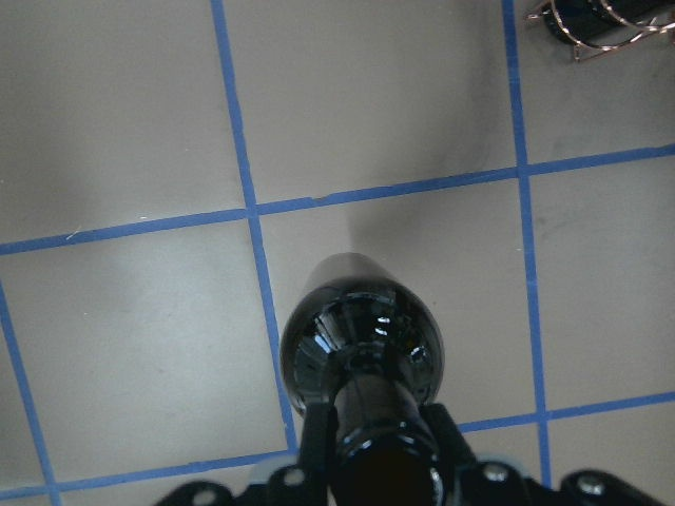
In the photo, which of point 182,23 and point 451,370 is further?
point 451,370

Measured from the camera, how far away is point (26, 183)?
42.8 cm

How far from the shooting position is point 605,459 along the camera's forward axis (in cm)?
49.0

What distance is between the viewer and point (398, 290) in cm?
22.7

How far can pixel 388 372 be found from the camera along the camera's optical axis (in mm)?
181

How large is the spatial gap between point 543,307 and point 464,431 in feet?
0.475

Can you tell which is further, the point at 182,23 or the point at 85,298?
the point at 85,298

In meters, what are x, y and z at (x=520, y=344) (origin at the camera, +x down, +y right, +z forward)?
(0.091, 0.169, 0.467)

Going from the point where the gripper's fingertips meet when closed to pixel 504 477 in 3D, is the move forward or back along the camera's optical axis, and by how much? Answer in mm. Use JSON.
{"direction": "back", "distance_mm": 49}

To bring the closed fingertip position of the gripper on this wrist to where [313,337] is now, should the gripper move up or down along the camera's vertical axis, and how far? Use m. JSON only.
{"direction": "up", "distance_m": 0.022}

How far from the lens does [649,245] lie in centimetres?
45.3

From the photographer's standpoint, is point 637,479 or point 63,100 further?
point 637,479

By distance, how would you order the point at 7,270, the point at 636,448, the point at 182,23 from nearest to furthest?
the point at 182,23
the point at 7,270
the point at 636,448

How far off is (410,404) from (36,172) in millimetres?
418

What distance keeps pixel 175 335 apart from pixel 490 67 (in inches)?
14.67

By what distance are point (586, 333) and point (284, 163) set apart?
1.076ft

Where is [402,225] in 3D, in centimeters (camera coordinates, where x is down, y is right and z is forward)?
(-2.2, 5.3, 44.3)

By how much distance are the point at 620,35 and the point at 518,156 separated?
0.119m

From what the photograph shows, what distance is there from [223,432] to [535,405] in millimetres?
307

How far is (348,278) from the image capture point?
0.769 ft

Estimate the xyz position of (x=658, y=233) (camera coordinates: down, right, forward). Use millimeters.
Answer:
(-15, 293, 451)

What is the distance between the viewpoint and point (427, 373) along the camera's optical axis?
0.213 m

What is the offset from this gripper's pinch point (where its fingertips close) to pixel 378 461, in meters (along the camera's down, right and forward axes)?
(-0.006, -0.002, -0.034)

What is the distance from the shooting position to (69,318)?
450 millimetres

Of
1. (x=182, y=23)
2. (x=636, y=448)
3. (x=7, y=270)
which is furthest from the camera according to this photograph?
(x=636, y=448)

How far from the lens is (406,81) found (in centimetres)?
42.2

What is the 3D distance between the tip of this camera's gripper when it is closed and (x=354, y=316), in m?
0.059
